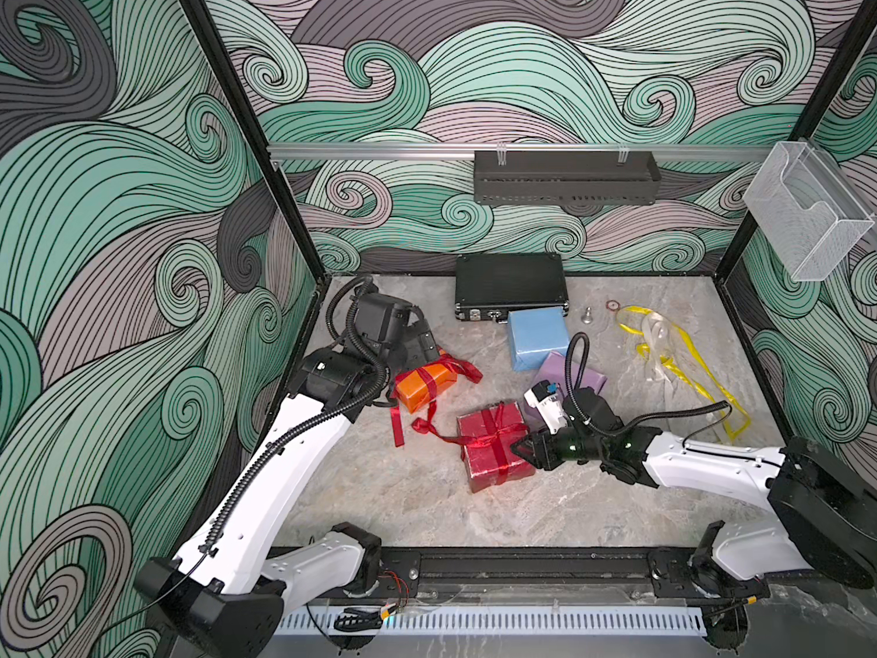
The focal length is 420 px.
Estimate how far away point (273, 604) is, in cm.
42.1
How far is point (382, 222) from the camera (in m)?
1.15
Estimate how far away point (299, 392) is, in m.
0.46
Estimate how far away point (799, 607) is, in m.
0.72
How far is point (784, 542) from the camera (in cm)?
50.2
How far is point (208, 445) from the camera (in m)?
0.81
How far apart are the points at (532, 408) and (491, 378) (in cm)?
26.4
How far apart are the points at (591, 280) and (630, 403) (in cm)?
39.6
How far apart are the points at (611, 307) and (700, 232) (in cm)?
32.9
